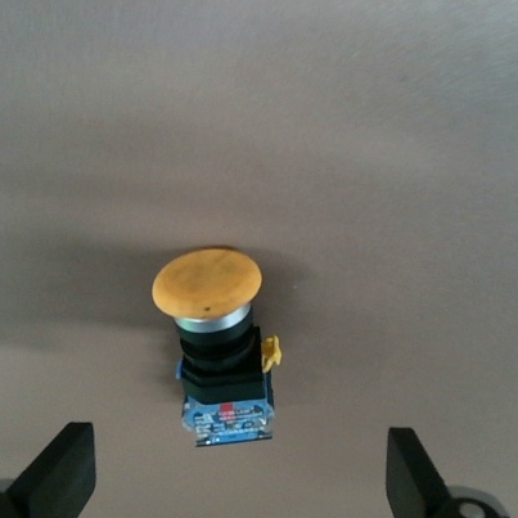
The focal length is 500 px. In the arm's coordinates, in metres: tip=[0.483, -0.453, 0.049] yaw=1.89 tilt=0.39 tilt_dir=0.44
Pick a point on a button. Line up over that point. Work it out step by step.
Button: pixel (220, 345)
Where the gripper would land: (241, 396)
Gap right in the picture: about -0.006 m
Gap up in the picture: about 0.025 m
Picture right, in the arm's axes = (cos(yaw), sin(yaw)) = (cos(1.89), sin(1.89)) = (-0.314, 0.949)
Picture up, in the arm's axes = (-sin(yaw), cos(yaw)) = (-0.949, -0.314)
Move = gap right * picture right + gap up * picture up = -0.006 * (-0.314, 0.949) + 0.025 * (-0.949, -0.314) = (-0.022, -0.014) m
New position = tip + move = (0.483, -0.453) + (-0.022, -0.014) = (0.461, -0.467) m
Distance to move = sqrt((-0.022)^2 + (-0.014)^2) = 0.026 m
Already lined up (within 0.02 m)? 0.026 >= 0.02, so no
